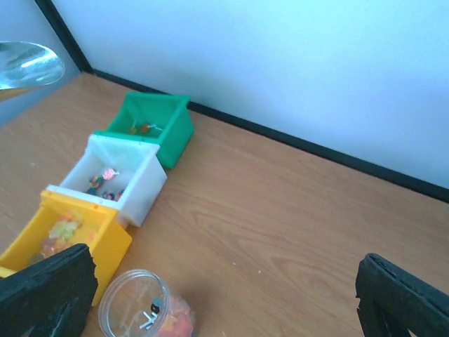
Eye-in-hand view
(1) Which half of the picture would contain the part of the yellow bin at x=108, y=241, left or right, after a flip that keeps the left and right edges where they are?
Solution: Left
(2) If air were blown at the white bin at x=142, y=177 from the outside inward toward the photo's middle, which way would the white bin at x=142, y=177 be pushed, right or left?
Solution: Right
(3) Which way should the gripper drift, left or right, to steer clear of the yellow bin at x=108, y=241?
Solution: Right
